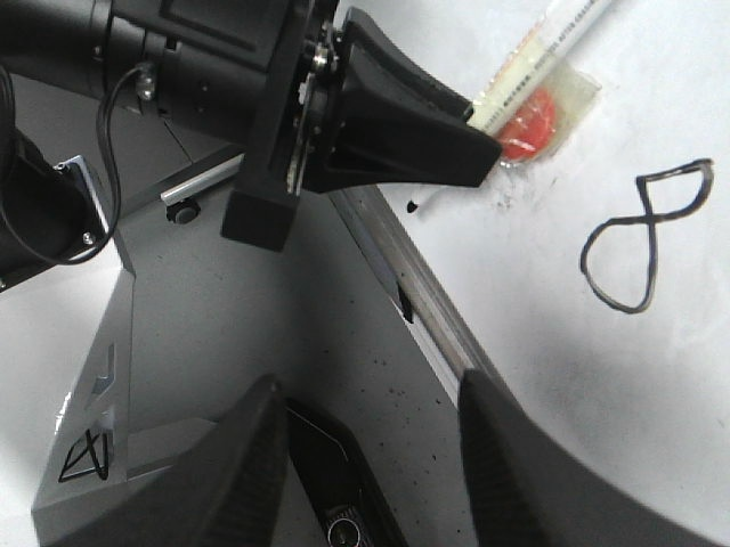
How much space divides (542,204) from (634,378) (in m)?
0.075

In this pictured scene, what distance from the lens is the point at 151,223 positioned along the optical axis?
142.7cm

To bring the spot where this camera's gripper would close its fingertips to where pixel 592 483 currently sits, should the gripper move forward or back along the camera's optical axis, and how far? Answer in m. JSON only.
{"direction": "back", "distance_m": 0.045}

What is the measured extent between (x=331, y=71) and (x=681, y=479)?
0.625ft

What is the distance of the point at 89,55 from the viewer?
183mm

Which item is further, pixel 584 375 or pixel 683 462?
pixel 584 375

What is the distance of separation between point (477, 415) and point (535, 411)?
0.542ft

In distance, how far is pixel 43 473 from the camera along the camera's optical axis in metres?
0.417

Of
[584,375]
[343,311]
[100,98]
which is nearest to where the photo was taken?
[100,98]

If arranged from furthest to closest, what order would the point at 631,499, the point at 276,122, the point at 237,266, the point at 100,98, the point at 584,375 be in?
1. the point at 237,266
2. the point at 584,375
3. the point at 100,98
4. the point at 276,122
5. the point at 631,499

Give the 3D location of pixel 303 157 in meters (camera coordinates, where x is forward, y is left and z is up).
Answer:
(0.195, 0.023, 0.036)

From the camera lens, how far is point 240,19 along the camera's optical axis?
0.594 feet

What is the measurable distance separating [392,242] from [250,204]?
0.454 ft

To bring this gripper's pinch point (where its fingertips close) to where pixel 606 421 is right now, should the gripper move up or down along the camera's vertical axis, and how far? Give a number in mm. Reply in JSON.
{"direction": "down", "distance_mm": 31}

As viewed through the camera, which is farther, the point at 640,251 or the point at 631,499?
the point at 640,251

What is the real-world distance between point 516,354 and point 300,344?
1028 millimetres

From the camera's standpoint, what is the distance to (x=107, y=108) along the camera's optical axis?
198 millimetres

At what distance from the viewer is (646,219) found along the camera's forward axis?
200 millimetres

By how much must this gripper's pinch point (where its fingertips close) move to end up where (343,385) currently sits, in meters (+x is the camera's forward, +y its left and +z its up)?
(1.062, 0.055, -0.231)

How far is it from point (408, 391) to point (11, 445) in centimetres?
79.4

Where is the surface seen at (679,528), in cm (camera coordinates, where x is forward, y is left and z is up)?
(6.2, -3.4, -2.9)

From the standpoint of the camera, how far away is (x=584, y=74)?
0.689ft

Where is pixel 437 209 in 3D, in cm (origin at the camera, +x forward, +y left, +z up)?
(27.2, -3.3, 2.6)

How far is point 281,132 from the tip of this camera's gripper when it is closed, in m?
0.095

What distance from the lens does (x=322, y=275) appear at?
4.234 ft

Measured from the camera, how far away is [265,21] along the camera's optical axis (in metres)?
0.182
